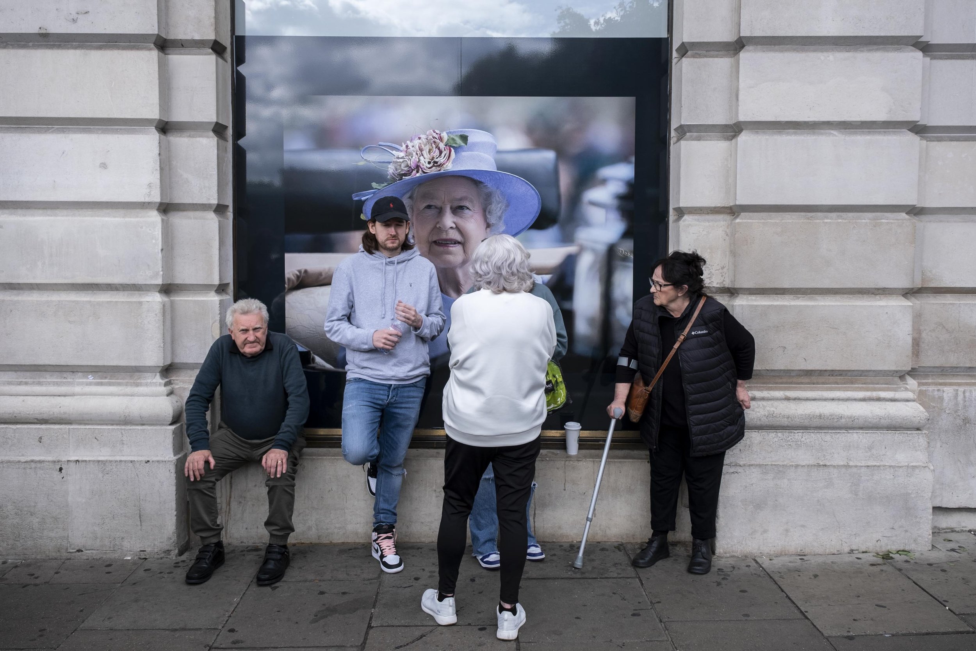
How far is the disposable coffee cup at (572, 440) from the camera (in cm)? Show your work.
Edges: (573, 421), (571, 454)
Real span ≈ 20.2 cm
Span in pixels = √((573 − 571)² + (454 − 421)²) = 33 px
Focal length ≈ 770 px
Distance = focal length × real span ÷ span in pixels = 770 × 20.2 ÷ 33 = 471.3 cm
